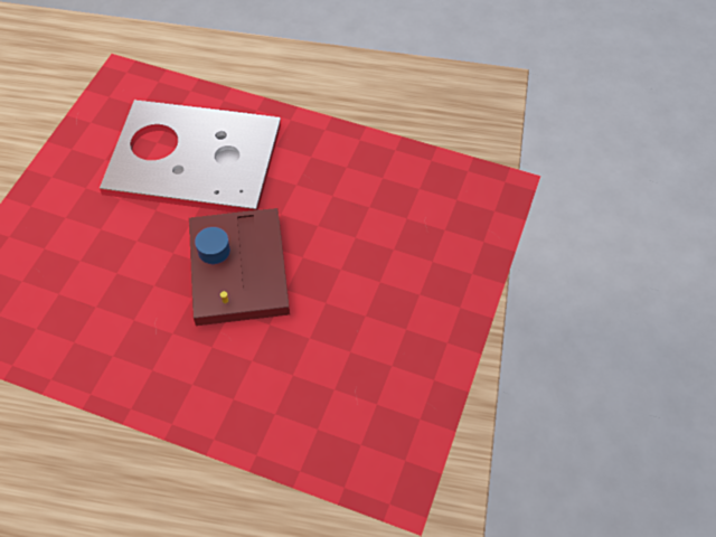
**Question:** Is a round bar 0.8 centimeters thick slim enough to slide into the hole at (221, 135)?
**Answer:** Yes.

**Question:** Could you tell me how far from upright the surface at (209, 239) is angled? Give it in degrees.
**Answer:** 90

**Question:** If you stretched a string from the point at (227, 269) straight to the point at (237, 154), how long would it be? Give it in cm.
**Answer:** 15.8

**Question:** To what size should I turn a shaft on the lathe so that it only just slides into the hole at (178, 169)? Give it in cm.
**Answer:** 1.3

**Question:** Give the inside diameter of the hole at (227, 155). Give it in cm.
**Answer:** 2.8

